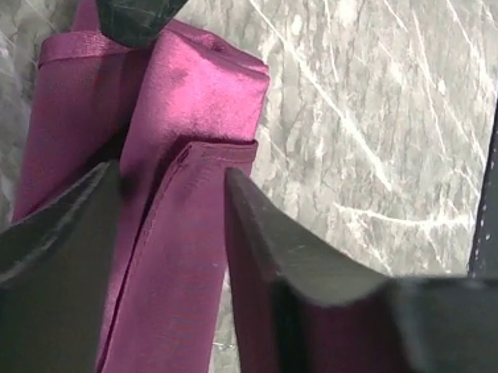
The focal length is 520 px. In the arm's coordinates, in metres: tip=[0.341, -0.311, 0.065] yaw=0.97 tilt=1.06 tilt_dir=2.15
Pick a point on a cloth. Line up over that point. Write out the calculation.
Cloth: at (182, 98)
Going straight down, the gripper lands at: (149, 176)
Gap right in the image ≈ 0.007 m
Gap up in the image ≈ 0.025 m
Image right, in the arm's axes = (cos(yaw), sin(yaw)) = (cos(0.97), sin(0.97)) = (0.565, 0.825)
Image up, in the arm's axes = (-sin(yaw), cos(yaw)) = (-0.825, 0.565)
Move = gap right × image right + gap up × image up = 0.007 × (0.565, 0.825) + 0.025 × (-0.825, 0.565) = (-0.017, 0.020) m
New position = tip + move = (0.341, -0.311) + (-0.017, 0.020) = (0.324, -0.291) m
Length of the move = √((-0.017)² + 0.020²) = 0.026 m
Lined up to begin with (within 0.02 m)? 0.026 ≥ 0.02, so no
